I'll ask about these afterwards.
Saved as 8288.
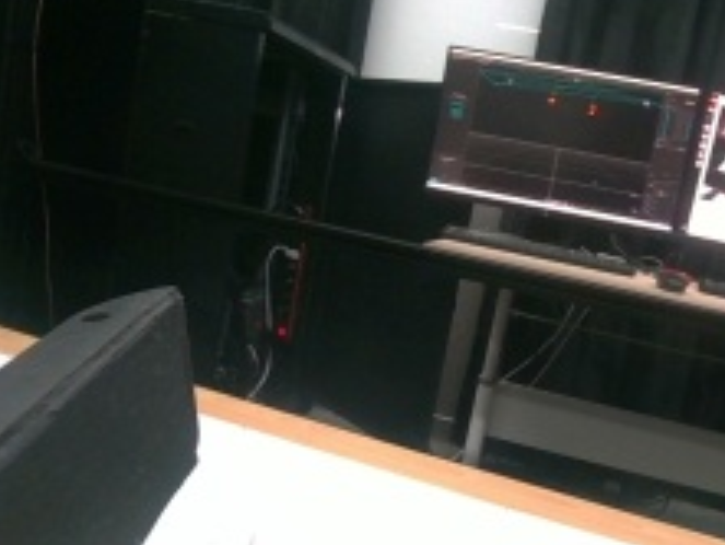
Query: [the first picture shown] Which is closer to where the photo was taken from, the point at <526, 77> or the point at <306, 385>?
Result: the point at <526, 77>
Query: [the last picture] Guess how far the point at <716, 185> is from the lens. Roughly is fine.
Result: around 1.7m
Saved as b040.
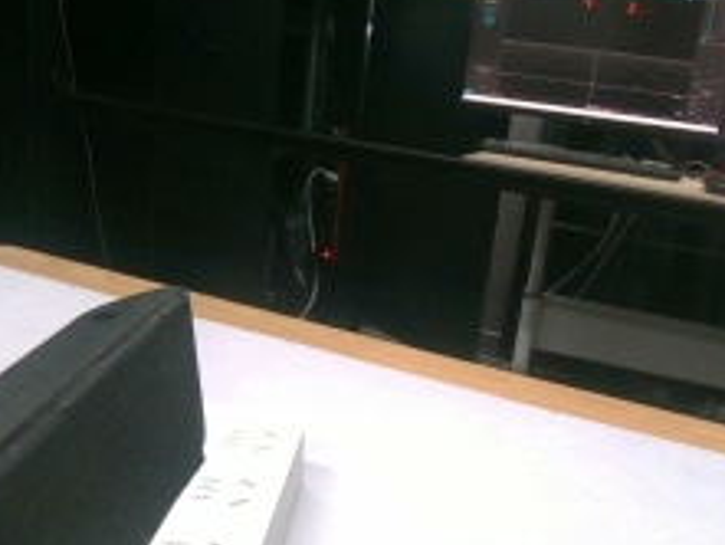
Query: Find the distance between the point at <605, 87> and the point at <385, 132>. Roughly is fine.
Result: around 0.8m
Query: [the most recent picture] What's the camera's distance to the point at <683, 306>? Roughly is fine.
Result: around 2.0m
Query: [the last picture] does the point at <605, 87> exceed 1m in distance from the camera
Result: yes
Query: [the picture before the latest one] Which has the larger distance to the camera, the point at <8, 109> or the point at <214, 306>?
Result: the point at <214, 306>
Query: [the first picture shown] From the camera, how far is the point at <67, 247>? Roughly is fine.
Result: around 1.7m
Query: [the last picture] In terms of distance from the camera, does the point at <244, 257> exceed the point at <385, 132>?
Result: no
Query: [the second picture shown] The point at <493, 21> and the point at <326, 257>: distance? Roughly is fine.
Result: around 1.0m
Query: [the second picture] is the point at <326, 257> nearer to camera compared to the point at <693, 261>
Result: no
